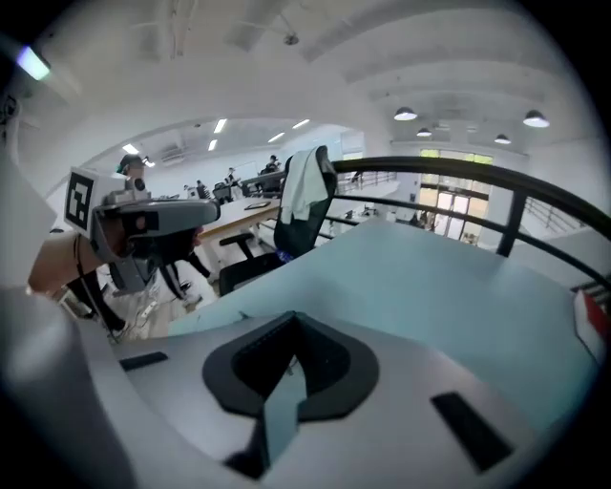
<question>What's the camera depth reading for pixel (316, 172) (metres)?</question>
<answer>Looks like 0.64 m.</answer>
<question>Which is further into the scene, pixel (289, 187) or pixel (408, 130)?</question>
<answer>Pixel (408, 130) is the farther one.</answer>
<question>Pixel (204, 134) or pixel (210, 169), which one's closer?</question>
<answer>The nearer one is pixel (204, 134).</answer>
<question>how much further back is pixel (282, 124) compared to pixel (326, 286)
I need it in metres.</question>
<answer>3.67 m behind.</answer>
